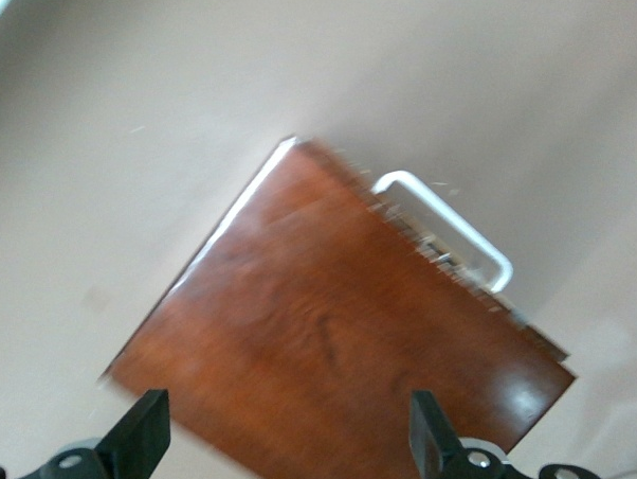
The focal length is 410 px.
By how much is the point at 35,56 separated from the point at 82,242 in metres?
0.23

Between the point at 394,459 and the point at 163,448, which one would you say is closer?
the point at 163,448

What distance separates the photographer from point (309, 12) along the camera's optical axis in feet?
1.64

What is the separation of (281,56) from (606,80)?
1.397 ft

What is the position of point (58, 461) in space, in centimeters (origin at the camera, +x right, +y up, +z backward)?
(-6.7, -5.7, -10.3)

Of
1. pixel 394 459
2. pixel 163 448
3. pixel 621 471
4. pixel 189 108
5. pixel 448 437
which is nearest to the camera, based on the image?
pixel 448 437

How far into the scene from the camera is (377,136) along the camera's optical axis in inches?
20.89

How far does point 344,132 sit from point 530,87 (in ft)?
0.82

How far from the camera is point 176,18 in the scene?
492 mm

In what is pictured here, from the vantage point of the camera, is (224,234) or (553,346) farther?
(553,346)

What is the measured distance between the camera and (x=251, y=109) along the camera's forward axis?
0.52 metres

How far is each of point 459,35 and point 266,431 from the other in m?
0.51

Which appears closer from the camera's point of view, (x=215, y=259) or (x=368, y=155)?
(x=215, y=259)

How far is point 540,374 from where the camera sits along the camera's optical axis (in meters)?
0.37

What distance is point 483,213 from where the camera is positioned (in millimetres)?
558

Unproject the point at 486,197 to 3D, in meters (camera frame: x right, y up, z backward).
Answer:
(0.226, 0.056, -0.554)

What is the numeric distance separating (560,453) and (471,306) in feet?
1.50

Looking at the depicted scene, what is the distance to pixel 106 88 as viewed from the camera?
0.50 meters

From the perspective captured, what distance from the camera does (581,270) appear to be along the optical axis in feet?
1.91

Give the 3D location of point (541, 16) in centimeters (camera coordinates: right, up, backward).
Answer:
(28.2, 28.2, -52.0)

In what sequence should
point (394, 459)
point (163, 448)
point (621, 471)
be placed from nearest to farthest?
point (163, 448) → point (394, 459) → point (621, 471)

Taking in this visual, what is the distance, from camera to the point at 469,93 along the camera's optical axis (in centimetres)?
53.0

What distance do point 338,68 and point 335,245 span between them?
0.917ft
